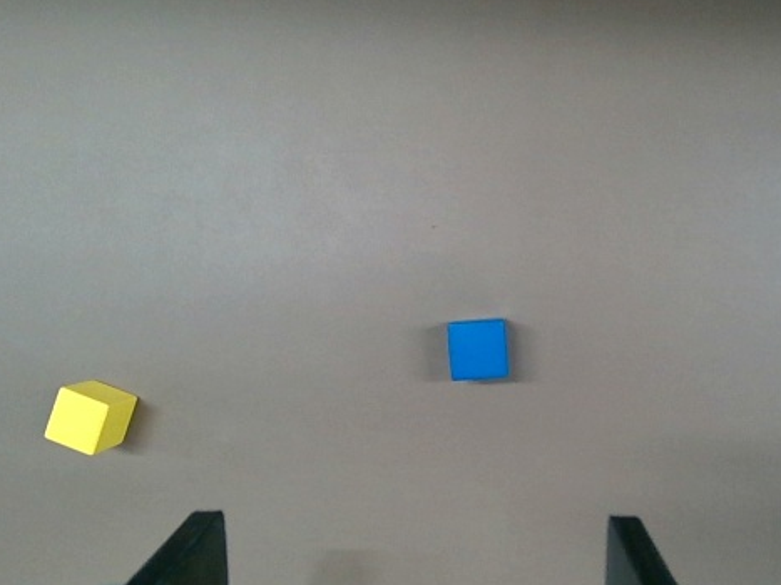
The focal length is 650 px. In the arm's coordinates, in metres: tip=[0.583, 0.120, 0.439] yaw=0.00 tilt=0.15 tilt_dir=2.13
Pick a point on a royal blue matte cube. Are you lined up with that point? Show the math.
Royal blue matte cube: pixel (479, 348)
Going straight down, the gripper lands at: (486, 372)
Offset right in the image ~ -0.007 m
Offset up in the image ~ 0.021 m
Image right, in the arm's axes = (cos(yaw), sin(yaw)) = (cos(0.00), sin(0.00)) = (1.000, 0.000)
Image up, in the arm's axes = (-sin(yaw), cos(yaw)) = (0.000, 1.000)
Move = offset right * image right + offset up * image up = -0.007 * (1.000, 0.000) + 0.021 * (0.000, 1.000) = (-0.007, 0.021) m
Goal = tip + move = (0.583, 0.120) + (-0.007, 0.021) = (0.576, 0.141) m
Distance to move = sqrt((-0.007)**2 + 0.021**2) = 0.022 m
Lined up (within 0.02 m)? 0.022 >= 0.02, so no
